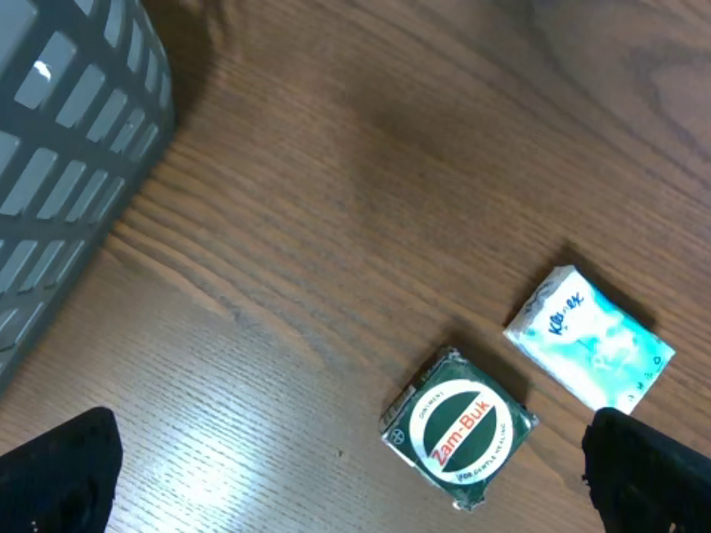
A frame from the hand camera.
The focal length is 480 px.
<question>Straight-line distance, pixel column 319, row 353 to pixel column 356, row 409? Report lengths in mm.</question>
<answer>40mm</answer>
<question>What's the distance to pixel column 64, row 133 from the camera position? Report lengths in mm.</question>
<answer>174mm</answer>
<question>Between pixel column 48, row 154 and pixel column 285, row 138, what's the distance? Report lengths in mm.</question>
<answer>139mm</answer>
